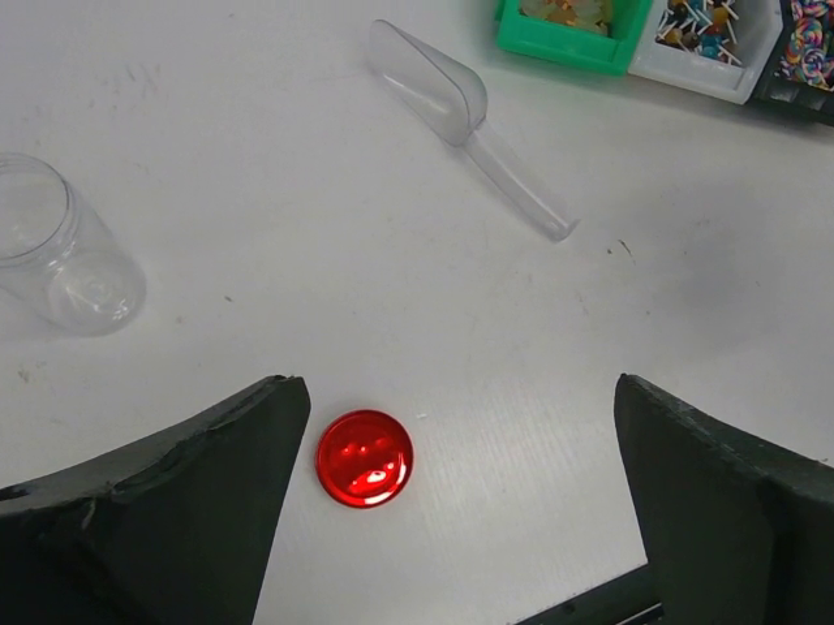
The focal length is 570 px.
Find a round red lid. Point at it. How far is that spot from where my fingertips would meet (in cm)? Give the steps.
Where the fingertips would meet: at (455, 387), depth ≈ 14.9 cm
Round red lid: at (362, 456), depth ≈ 37.8 cm
Forward = object depth − fingertip depth = 37.8 − 14.9 = 22.9 cm
Right of the fingertips ≈ -6.5 cm
Down from the fingertips ≈ 7.4 cm
Distance = √(forward² + right² + down²) = √(22.9² + (-6.5)² + 7.4²) = 24.9 cm
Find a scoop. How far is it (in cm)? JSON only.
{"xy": [439, 87], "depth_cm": 48.8}
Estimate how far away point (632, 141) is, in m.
0.517
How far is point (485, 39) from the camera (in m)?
0.517
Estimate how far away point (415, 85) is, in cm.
48.6
